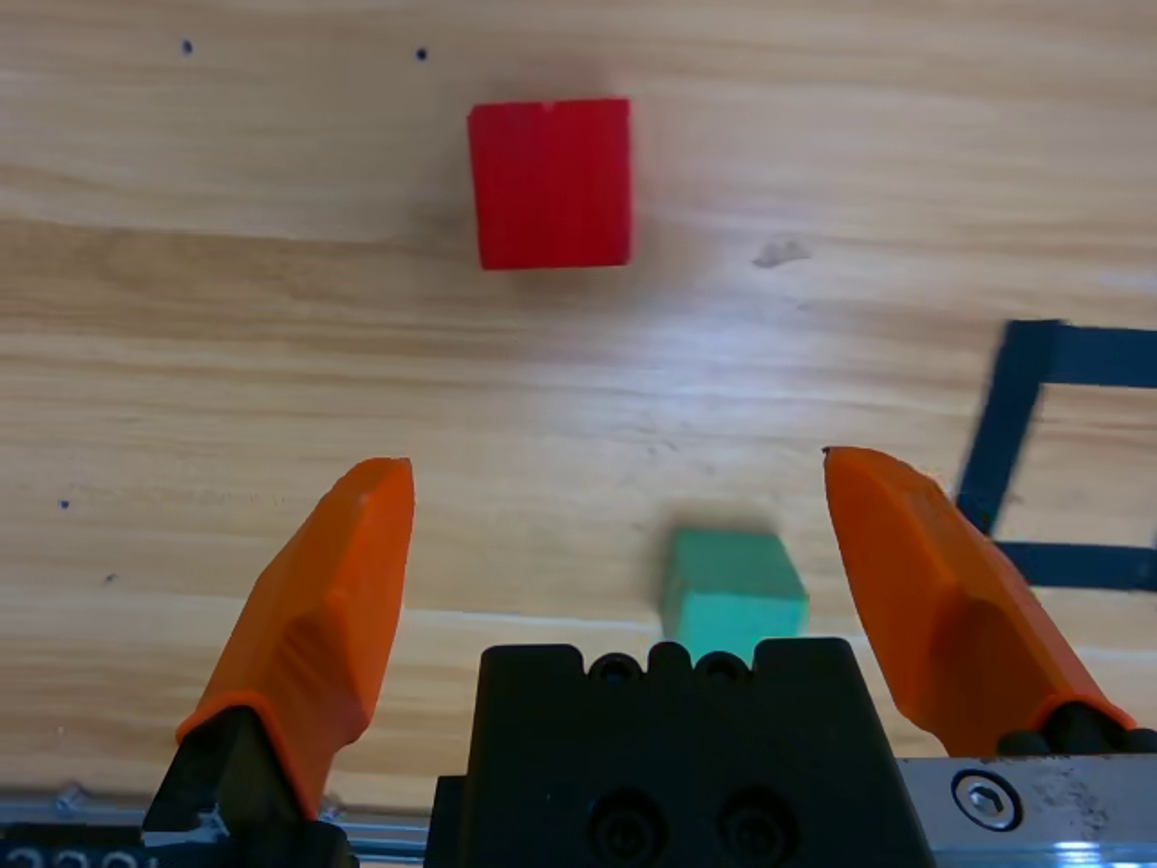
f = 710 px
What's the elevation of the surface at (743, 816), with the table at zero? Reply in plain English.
Its height is 7.2 in.
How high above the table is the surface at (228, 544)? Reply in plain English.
It's 0.0 in up.
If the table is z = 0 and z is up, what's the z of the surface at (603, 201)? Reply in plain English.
Its height is 1.6 in.
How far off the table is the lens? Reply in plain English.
The camera is at 9.0 in.
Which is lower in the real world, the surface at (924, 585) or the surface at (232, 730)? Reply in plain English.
It's the surface at (924, 585).
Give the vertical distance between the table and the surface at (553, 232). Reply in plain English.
Its height is 1.6 in.
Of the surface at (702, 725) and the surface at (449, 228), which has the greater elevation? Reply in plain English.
The surface at (702, 725) is higher.
